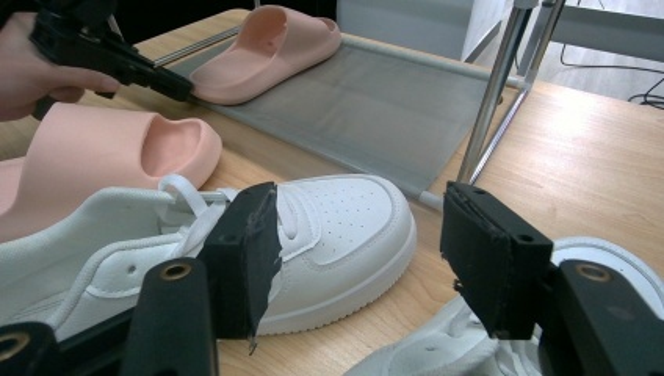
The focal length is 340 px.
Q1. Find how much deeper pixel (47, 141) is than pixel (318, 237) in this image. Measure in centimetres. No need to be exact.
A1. 6 centimetres

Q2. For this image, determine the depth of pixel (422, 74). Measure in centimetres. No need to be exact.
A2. 47 centimetres

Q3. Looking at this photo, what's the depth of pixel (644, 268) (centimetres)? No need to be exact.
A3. 19 centimetres

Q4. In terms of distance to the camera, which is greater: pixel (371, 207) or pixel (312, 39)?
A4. pixel (312, 39)

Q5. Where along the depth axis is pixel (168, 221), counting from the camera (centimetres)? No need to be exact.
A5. 21 centimetres

